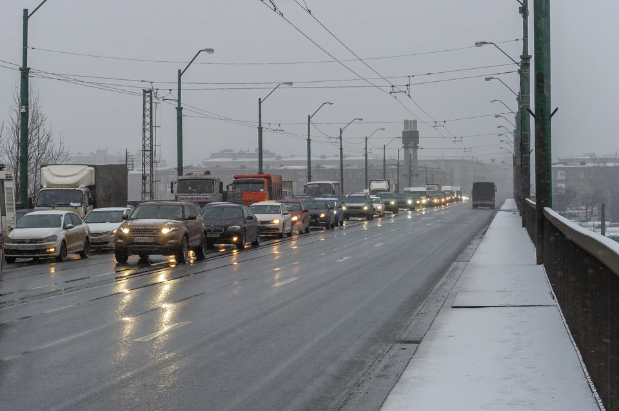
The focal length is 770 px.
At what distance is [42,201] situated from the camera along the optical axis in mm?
31531

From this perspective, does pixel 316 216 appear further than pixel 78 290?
Yes

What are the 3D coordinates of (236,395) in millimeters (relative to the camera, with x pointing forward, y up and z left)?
(6832, -1689, 645)

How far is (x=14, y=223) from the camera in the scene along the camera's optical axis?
77.2ft

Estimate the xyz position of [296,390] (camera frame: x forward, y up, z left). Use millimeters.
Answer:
(7059, -1704, 121)

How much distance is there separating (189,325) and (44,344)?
205cm

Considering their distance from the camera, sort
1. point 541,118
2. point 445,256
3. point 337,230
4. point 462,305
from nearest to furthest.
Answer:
1. point 462,305
2. point 541,118
3. point 445,256
4. point 337,230

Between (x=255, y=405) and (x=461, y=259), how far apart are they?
15.8 metres

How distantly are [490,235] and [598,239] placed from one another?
81.2ft

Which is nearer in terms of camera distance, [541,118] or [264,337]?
[264,337]

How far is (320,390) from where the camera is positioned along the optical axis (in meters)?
7.09

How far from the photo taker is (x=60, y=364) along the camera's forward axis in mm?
8055

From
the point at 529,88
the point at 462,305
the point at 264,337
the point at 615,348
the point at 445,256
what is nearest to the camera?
the point at 615,348

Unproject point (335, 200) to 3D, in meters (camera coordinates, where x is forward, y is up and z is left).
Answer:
(44.56, 0.28, -1.52)

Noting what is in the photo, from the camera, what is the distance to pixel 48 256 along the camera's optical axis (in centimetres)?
2192

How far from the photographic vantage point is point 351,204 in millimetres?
53031

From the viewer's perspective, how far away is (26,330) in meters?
10.2

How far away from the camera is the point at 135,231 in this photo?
20.3 m

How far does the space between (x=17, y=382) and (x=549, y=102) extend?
52.6 feet

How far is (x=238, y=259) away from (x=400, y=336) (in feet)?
40.4

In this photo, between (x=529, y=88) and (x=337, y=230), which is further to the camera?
(x=337, y=230)

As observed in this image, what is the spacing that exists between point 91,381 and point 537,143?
496 inches

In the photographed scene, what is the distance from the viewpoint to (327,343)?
938 centimetres
